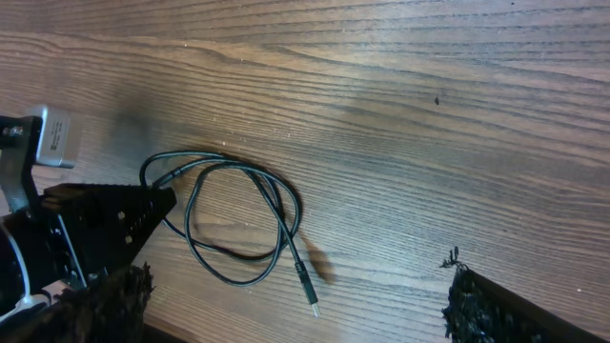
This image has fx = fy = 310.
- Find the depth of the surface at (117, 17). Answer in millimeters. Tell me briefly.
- Along the camera's viewing axis, the surface at (117, 17) is 274 millimeters out.
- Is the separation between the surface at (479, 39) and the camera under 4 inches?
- no
